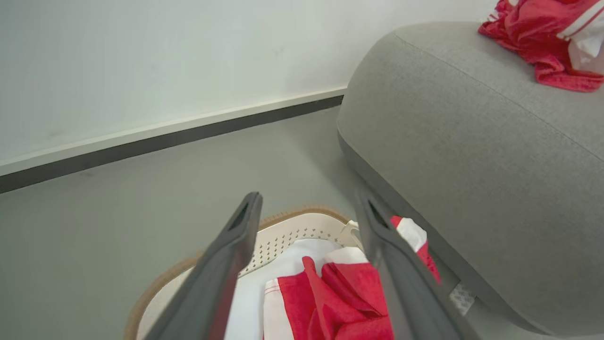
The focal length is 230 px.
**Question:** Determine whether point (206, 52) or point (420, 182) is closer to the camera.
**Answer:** point (420, 182)

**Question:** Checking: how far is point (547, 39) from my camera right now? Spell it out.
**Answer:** eleven inches

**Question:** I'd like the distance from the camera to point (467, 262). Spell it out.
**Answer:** fifteen inches

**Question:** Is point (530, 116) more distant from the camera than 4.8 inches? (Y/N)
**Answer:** Y

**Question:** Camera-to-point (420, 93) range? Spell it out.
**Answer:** fourteen inches

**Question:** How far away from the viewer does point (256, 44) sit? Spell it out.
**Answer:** twenty inches

